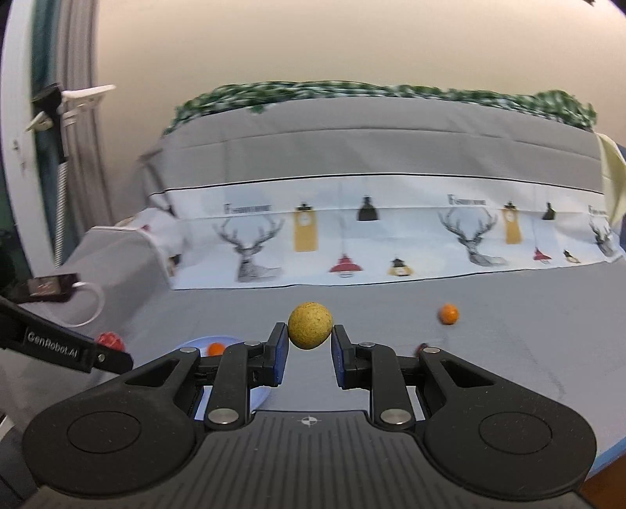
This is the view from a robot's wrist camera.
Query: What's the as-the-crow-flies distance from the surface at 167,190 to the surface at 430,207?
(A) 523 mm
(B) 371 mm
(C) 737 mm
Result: (C) 737 mm
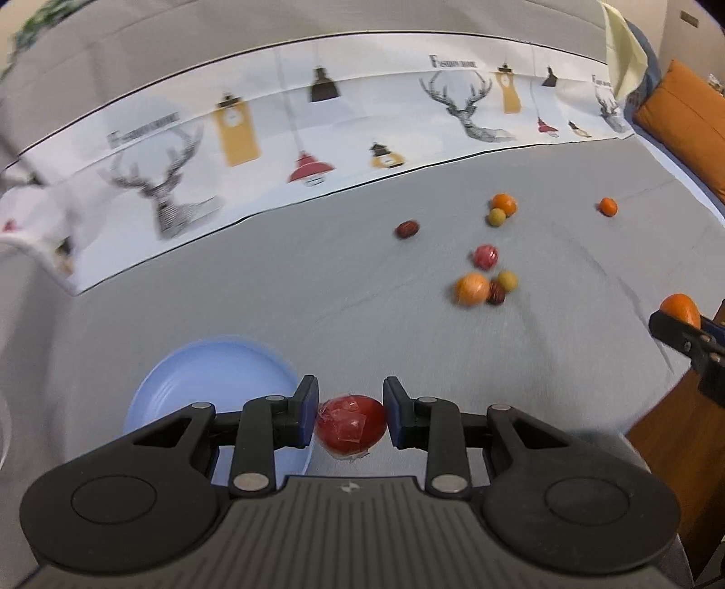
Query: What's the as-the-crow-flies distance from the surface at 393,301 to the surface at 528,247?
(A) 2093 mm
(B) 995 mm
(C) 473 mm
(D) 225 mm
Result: (D) 225 mm
